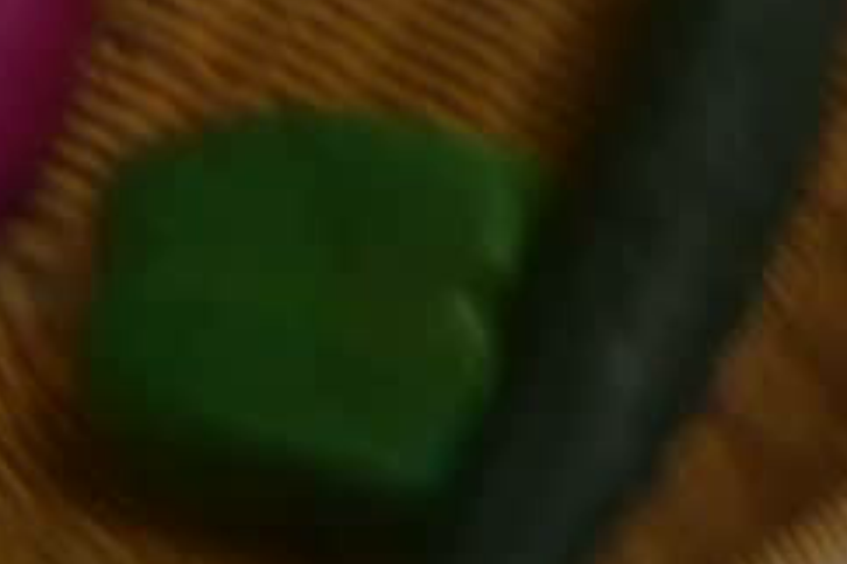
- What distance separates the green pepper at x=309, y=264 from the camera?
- 34.6 centimetres.
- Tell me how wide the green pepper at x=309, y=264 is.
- I'd put it at 7.0 centimetres.
